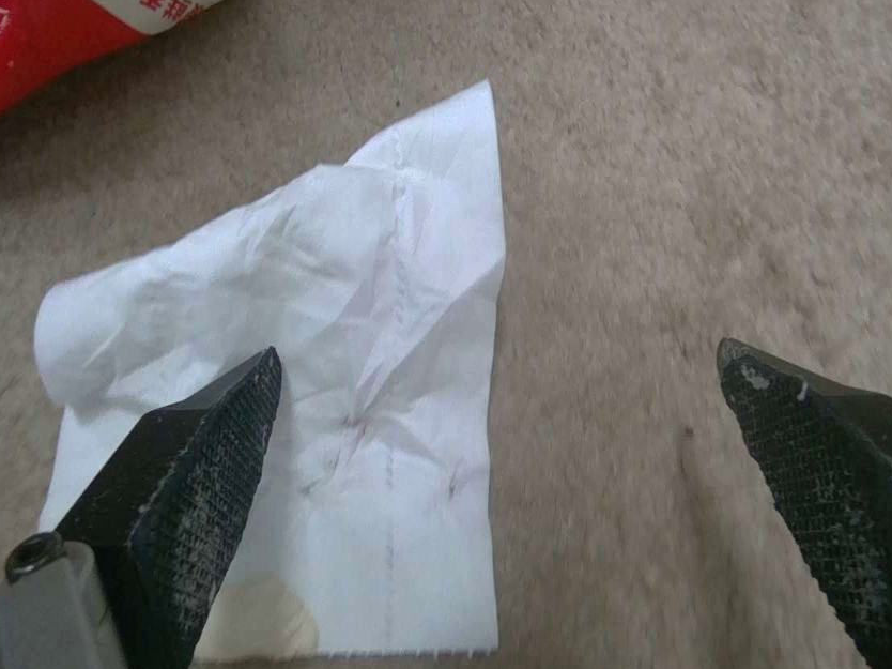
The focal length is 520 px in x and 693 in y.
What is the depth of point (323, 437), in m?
0.134
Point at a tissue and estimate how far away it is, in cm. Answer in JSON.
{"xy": [364, 390], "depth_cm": 13.5}
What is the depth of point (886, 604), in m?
0.078
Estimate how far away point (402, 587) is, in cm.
12.6
